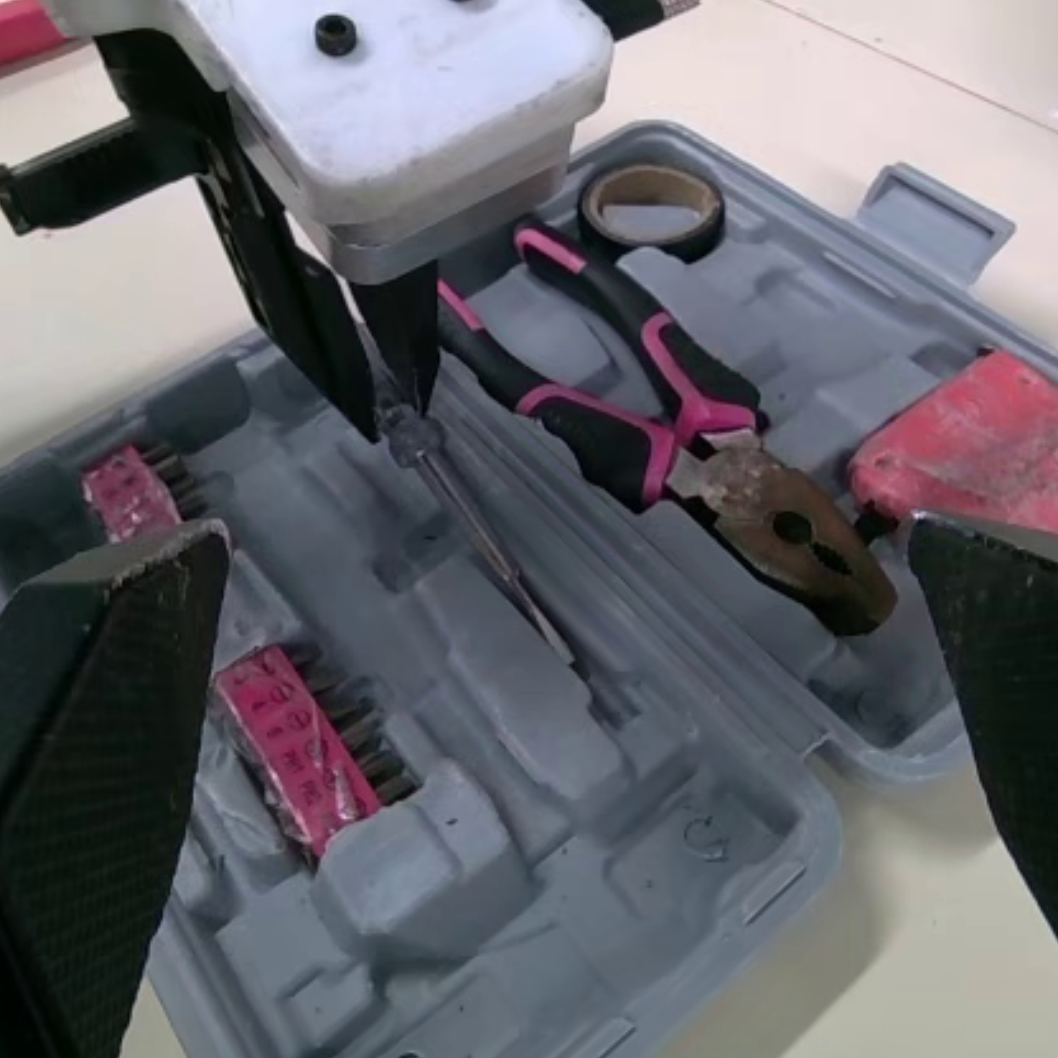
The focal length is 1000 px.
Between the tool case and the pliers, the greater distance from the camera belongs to the pliers.
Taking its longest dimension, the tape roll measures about 4 cm.
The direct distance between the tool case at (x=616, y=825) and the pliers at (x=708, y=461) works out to 9 cm.
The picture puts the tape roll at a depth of 31 cm.
